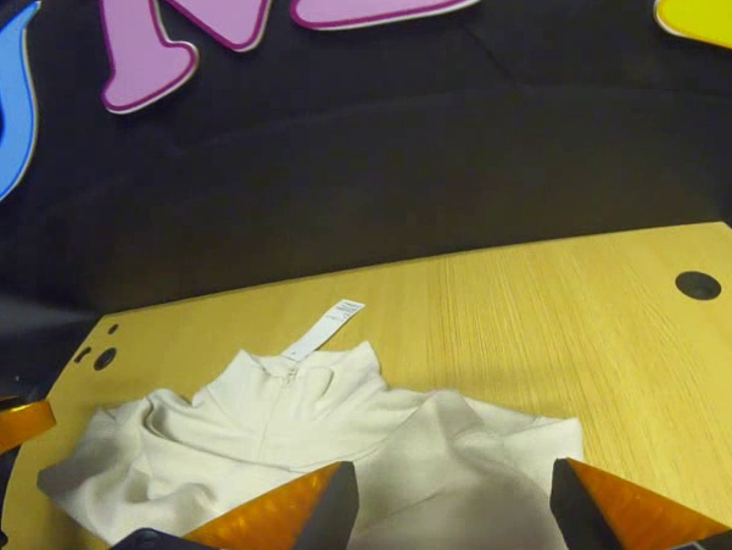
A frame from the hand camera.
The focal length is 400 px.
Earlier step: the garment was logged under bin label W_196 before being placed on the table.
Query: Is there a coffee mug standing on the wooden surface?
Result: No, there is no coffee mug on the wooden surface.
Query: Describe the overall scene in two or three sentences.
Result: A cream-colored garment with a paper tag at its collar lies on a light wooden tabletop. Behind it hangs a dark backdrop with colorful cut-out shapes along the top. Orange and black gripper fingers reach in from the bottom of the view.
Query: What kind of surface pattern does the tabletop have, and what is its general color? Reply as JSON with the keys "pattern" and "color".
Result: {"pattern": "wood grain", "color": "light yellowish brown"}
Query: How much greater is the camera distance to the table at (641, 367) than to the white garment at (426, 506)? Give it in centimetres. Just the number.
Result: 5.5
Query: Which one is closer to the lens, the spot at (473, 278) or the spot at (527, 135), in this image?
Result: spot at (527, 135)
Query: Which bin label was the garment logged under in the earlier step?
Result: Bin label W_196
